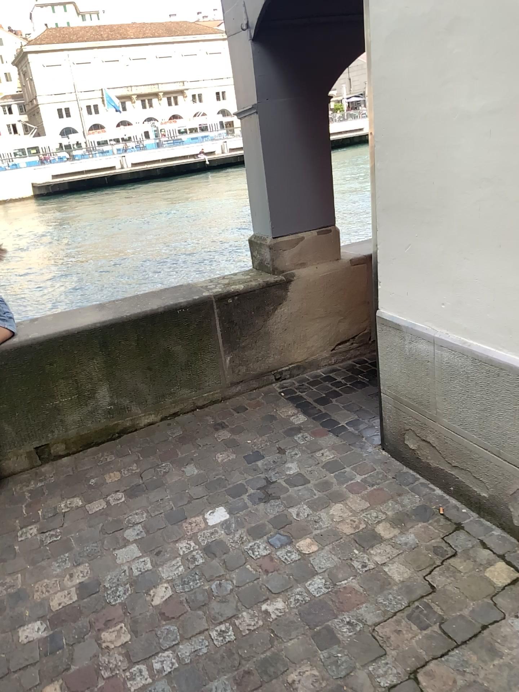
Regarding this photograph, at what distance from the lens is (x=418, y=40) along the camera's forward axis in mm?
1980

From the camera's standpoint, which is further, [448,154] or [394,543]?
[394,543]

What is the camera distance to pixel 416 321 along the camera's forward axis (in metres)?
2.32

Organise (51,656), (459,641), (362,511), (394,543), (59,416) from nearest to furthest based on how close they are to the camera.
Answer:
1. (459,641)
2. (51,656)
3. (394,543)
4. (362,511)
5. (59,416)

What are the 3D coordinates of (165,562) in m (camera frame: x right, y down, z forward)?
(-0.37, 0.88, 2.27)

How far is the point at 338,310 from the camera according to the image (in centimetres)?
380

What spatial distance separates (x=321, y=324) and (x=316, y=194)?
0.83 metres

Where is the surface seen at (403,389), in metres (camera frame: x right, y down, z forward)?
(0.63, 0.22, 2.48)

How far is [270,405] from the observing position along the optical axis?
11.2ft

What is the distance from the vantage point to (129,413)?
3348 millimetres

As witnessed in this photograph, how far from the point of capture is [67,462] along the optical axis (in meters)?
3.13

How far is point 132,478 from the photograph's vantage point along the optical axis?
2.89 metres

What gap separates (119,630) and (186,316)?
1789 mm

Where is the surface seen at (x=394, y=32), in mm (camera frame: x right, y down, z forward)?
(499, -1118, 2098)

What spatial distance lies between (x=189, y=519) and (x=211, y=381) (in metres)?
1.15

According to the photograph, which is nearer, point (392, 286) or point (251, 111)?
point (392, 286)

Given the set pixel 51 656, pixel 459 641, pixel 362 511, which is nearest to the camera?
pixel 459 641

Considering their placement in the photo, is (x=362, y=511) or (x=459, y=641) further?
(x=362, y=511)

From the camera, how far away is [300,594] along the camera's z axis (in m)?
2.01

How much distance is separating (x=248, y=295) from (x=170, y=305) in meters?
0.49

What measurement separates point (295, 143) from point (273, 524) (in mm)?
2212

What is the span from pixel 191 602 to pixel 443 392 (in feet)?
3.99

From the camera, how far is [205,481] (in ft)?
9.13
